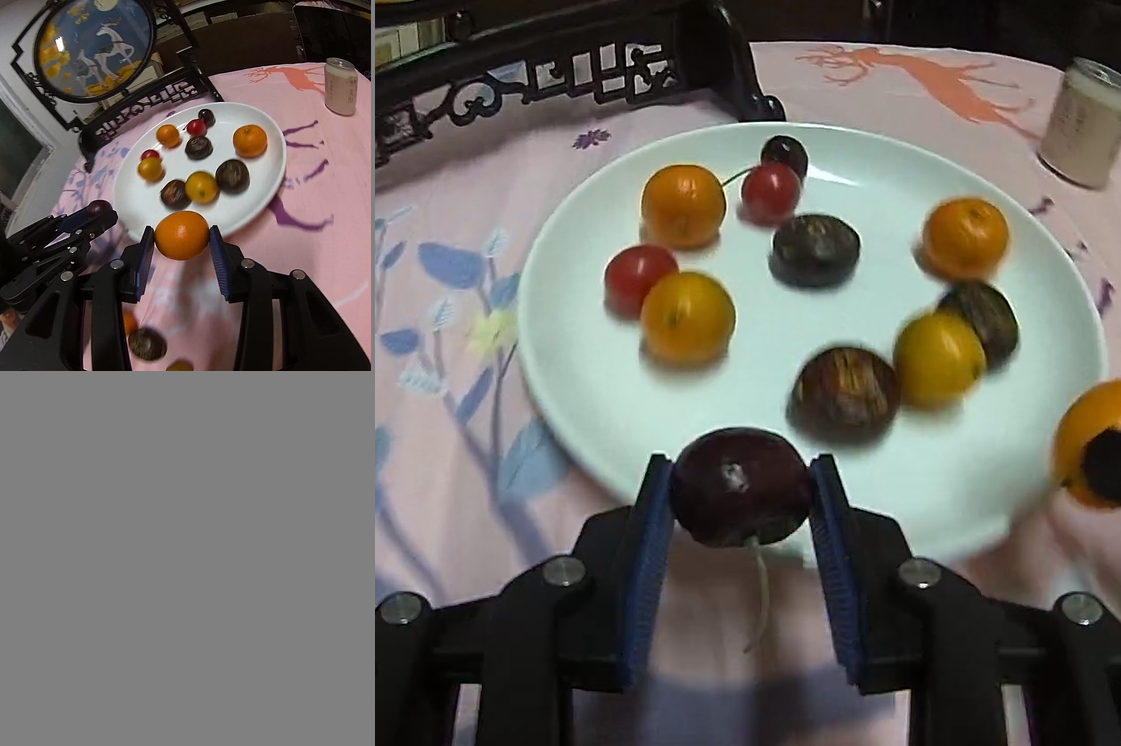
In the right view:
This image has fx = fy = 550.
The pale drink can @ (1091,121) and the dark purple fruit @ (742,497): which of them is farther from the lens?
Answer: the pale drink can
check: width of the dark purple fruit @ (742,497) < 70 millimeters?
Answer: yep
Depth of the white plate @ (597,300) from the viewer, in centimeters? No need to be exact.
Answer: approx. 24 centimeters
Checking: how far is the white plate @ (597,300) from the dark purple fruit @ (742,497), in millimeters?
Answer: approx. 154 millimeters
